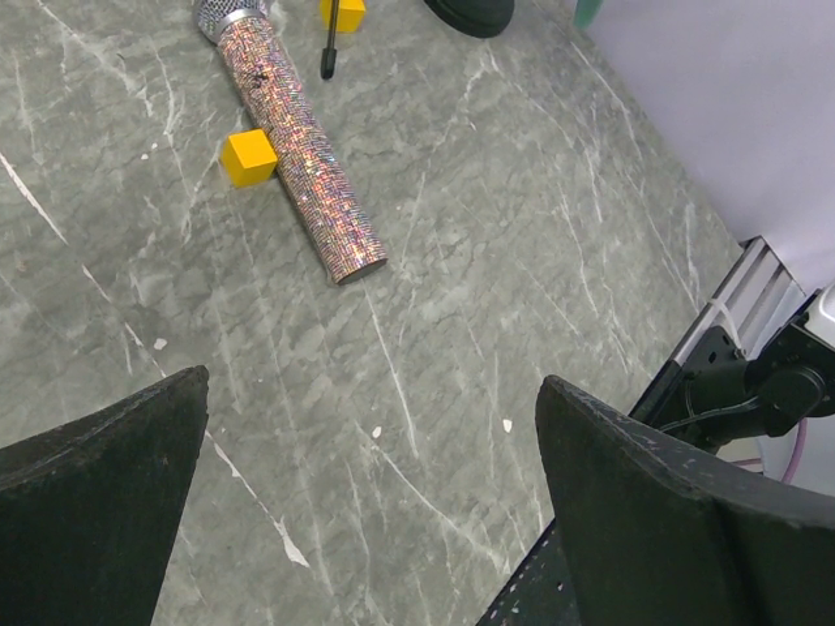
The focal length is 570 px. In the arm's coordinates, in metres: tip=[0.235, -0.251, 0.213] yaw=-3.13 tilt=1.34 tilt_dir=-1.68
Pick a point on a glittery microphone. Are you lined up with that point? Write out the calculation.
Glittery microphone: pixel (235, 26)
Spot straight below the gripper: (217, 479)
Error right in the picture ~ -0.039 m, ignoring height (the point only appears right of the landing spot because of the viewpoint)
Error up in the picture ~ 0.278 m
Picture right, in the arm's axes = (cos(yaw), sin(yaw)) = (cos(-3.13), sin(-3.13)) = (-1.000, -0.012)
Picture up, in the arm's axes = (-sin(yaw), cos(yaw)) = (0.012, -1.000)
Move = error right * picture right + error up * picture up = -0.039 * (-1.000, -0.012) + 0.278 * (0.012, -1.000) = (0.042, -0.278) m
Target = tip + move = (0.235, -0.251) + (0.042, -0.278) = (0.277, -0.529) m
Length of the move = sqrt(0.042**2 + (-0.278)**2) = 0.281 m
Lined up (within 0.02 m)? 0.281 >= 0.02, so no
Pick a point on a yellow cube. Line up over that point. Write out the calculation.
Yellow cube: pixel (247, 159)
Spot straight below the gripper: (217, 479)
Error right in the picture ~ -0.016 m, ignoring height (the point only appears right of the landing spot because of the viewpoint)
Error up in the picture ~ 0.190 m
Picture right, in the arm's axes = (cos(yaw), sin(yaw)) = (cos(-3.13), sin(-3.13)) = (-1.000, -0.012)
Picture up, in the arm's axes = (-sin(yaw), cos(yaw)) = (0.012, -1.000)
Move = error right * picture right + error up * picture up = -0.016 * (-1.000, -0.012) + 0.190 * (0.012, -1.000) = (0.018, -0.190) m
Target = tip + move = (0.235, -0.251) + (0.018, -0.190) = (0.253, -0.441) m
Length of the move = sqrt(0.018**2 + (-0.190)**2) = 0.191 m
Lined up already (within 0.02 m)? 0.191 >= 0.02, so no
